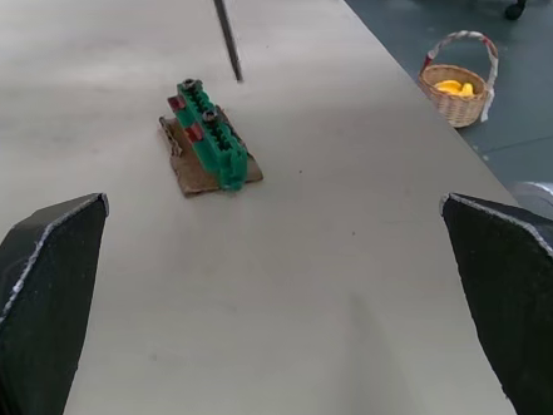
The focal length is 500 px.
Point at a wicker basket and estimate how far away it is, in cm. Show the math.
Position in the image: (460, 110)
Edges: (421, 72), (492, 84)
Apparent span = √((492 - 421)² + (84 - 72)²) = 72 px
Physical span ≈ 18.3 cm
Depth = focal length × physical span / apparent span = 500 × 18.3 / 72 = 127.1 cm
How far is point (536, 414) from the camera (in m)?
0.07
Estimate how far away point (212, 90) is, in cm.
20.0
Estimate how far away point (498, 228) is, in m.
0.08
